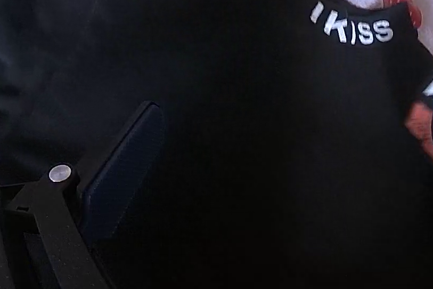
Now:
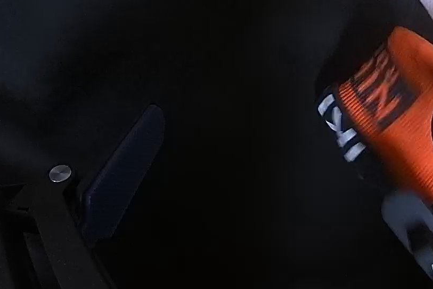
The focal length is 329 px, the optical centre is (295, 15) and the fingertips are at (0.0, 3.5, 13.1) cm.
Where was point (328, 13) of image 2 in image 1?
[338, 65]
